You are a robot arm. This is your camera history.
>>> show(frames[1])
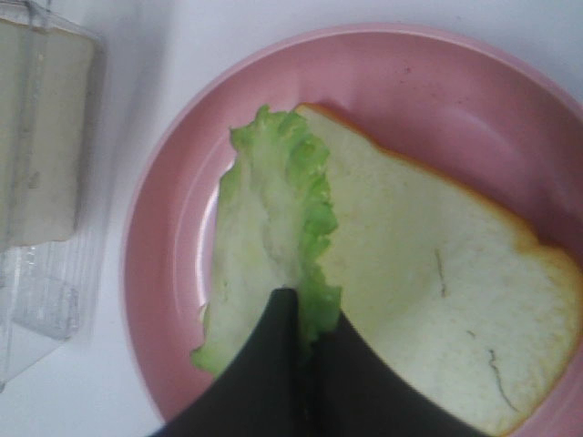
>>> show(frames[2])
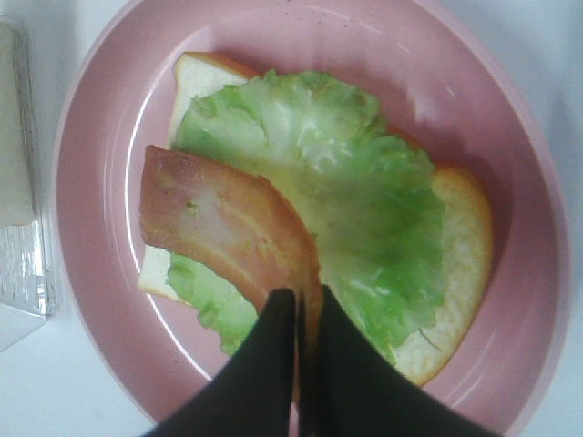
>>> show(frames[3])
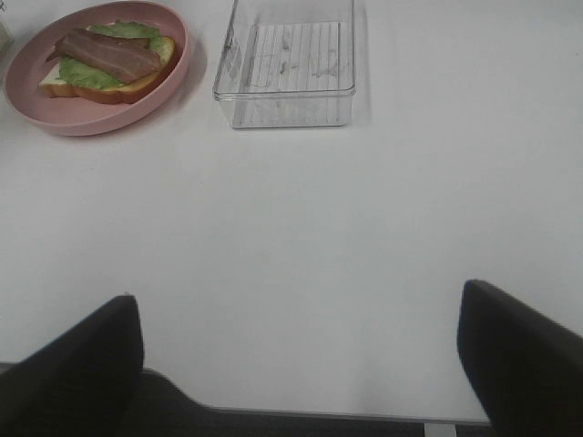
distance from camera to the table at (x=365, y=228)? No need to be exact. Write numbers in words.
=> Thirty-seven centimetres
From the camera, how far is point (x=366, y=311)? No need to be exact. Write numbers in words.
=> Thirty-three centimetres
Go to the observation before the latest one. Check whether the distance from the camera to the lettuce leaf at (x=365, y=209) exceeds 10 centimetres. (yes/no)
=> Yes
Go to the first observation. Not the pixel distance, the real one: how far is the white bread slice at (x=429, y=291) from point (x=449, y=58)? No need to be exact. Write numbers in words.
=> Nine centimetres
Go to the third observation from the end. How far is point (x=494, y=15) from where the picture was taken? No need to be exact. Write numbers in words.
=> Eighteen centimetres
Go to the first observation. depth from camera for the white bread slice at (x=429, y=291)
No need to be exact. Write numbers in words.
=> Seventeen centimetres
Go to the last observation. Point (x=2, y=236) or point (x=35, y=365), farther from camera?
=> Point (x=2, y=236)
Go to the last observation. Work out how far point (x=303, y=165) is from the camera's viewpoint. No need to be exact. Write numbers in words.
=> Forty-two centimetres
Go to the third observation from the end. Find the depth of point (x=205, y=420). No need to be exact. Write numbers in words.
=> Six centimetres
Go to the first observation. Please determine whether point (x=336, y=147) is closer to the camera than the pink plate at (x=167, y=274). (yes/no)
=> Yes
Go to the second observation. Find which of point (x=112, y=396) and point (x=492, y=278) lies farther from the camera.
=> Point (x=112, y=396)
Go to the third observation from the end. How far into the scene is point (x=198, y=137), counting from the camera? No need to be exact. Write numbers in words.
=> Twenty centimetres
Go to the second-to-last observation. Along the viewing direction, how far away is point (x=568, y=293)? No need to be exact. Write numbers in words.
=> Fifteen centimetres
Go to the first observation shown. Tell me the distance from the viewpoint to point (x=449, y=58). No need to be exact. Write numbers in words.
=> Seventeen centimetres
